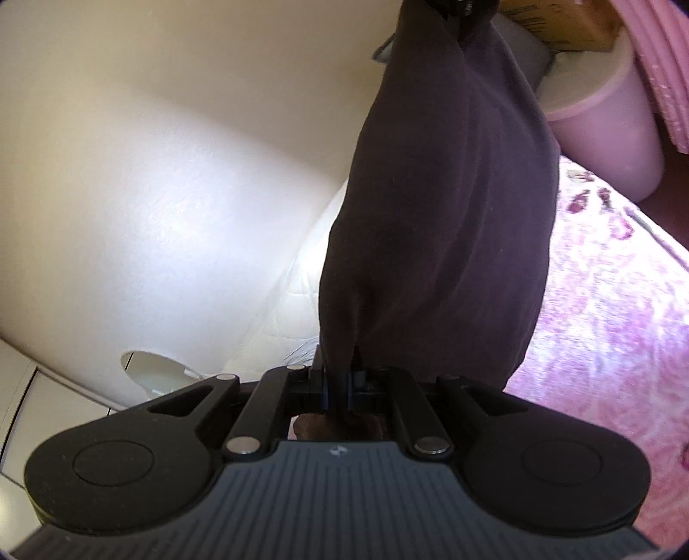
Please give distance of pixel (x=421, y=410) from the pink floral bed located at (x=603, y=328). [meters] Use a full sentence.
distance from pixel (x=421, y=410) to the pink floral bed located at (x=603, y=328) is roughly 0.402 meters

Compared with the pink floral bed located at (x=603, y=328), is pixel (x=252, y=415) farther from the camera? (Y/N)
N

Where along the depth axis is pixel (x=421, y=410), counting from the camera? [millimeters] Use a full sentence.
From the viewpoint of this photo, pixel (x=421, y=410) is 78 millimeters away.

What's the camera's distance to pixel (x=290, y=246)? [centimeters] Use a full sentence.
The camera sees pixel (x=290, y=246) at a depth of 100.8 centimeters.

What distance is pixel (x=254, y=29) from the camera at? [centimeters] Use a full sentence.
Pixel (x=254, y=29) appears at a camera distance of 60.3 centimeters.

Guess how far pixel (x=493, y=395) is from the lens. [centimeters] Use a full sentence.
Pixel (x=493, y=395) lies at roughly 8.3 centimeters from the camera.

